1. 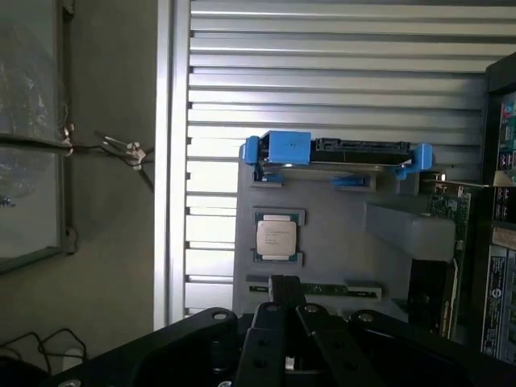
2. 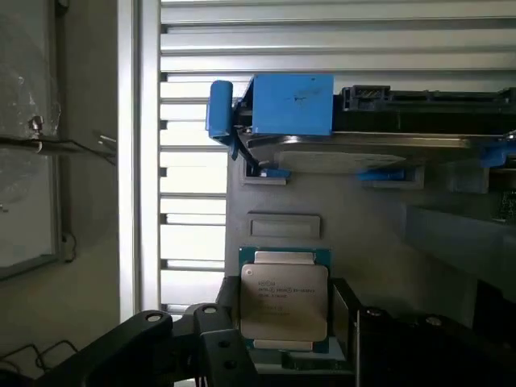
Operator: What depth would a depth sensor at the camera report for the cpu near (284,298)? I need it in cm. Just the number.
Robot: 13.9
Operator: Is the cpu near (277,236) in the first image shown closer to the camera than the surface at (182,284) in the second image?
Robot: Nope
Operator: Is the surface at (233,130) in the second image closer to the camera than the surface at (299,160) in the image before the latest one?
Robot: Yep
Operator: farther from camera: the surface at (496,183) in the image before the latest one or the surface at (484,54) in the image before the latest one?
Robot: surface at (484,54) in the image before the latest one
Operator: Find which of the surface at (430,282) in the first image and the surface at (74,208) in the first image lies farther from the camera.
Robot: surface at (74,208) in the first image
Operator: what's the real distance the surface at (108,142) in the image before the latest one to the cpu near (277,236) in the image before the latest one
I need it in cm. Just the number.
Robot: 102.8
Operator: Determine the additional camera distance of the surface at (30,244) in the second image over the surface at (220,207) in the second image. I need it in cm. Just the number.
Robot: 74.9
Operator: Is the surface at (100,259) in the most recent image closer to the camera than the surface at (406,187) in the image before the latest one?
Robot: Nope
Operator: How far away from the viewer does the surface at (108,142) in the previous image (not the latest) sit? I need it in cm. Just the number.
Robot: 116.2
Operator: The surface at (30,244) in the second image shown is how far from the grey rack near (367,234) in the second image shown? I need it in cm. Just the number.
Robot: 113.0
